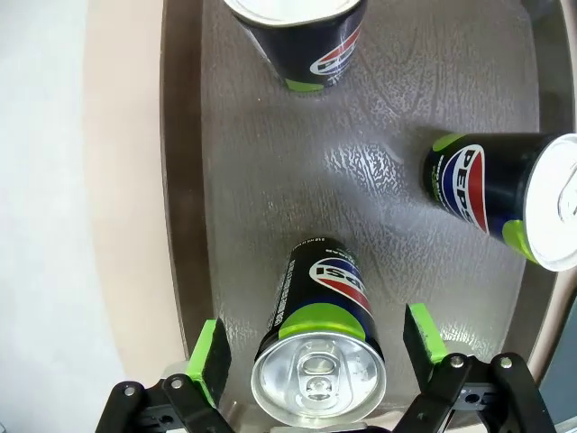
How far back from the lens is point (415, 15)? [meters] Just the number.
0.178
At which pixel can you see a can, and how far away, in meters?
(322, 298), 0.133 m
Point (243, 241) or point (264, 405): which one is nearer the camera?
point (264, 405)
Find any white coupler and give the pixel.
white coupler not visible
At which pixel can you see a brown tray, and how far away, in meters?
(271, 170), 0.213 m
